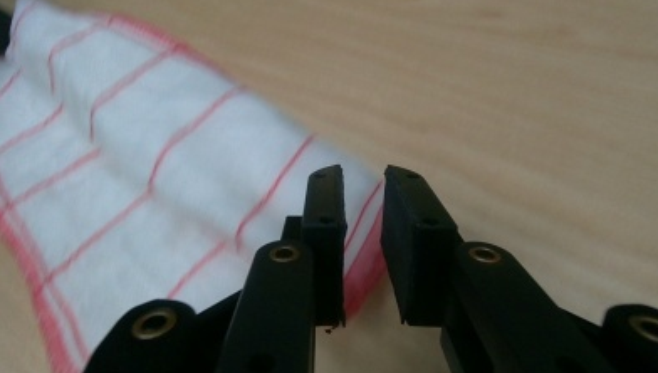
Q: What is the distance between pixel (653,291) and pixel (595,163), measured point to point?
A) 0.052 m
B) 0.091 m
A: A
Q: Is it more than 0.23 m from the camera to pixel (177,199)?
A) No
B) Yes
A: A
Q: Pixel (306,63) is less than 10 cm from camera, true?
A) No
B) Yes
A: A
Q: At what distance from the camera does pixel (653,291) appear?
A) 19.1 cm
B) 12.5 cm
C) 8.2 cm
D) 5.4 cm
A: B
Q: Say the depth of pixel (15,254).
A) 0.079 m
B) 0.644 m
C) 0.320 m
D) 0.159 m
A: D
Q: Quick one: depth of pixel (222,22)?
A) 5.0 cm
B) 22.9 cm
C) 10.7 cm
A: B
